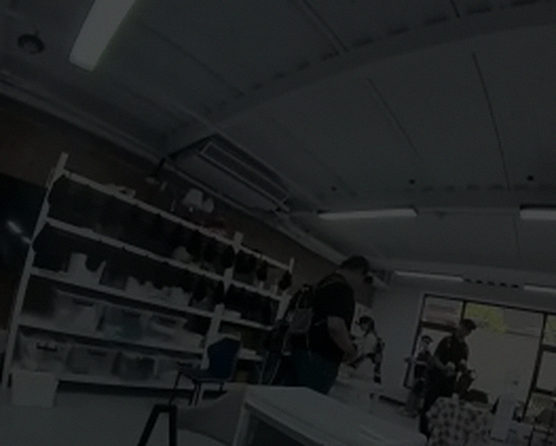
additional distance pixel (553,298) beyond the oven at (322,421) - 3.4 metres
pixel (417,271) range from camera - 5.2 metres
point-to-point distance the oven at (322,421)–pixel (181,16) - 2.6 metres
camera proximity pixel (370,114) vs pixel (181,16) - pixel (181,16)
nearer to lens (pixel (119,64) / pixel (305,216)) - pixel (119,64)
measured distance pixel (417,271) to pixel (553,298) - 2.2 metres
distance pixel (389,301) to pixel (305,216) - 2.4 metres
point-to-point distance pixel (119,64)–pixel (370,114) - 2.2 metres
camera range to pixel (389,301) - 5.7 metres
